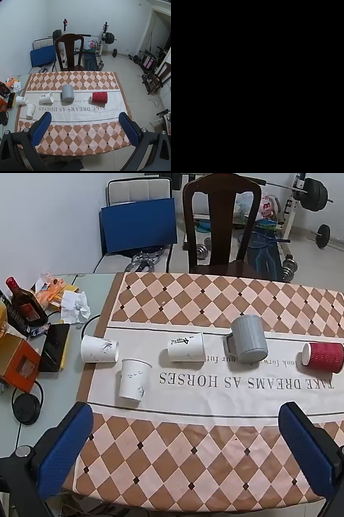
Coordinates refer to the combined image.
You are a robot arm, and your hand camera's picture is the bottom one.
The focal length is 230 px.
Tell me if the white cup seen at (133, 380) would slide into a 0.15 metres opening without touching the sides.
yes
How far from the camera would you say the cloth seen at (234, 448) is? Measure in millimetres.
The depth is 453 millimetres.
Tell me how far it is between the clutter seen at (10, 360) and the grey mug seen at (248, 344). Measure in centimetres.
The distance is about 58.2 centimetres.
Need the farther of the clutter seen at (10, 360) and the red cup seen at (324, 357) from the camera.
That would be the red cup.
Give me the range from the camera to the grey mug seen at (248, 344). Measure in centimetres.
51.5 centimetres.
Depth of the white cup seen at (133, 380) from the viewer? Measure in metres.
Estimated at 0.482 metres.
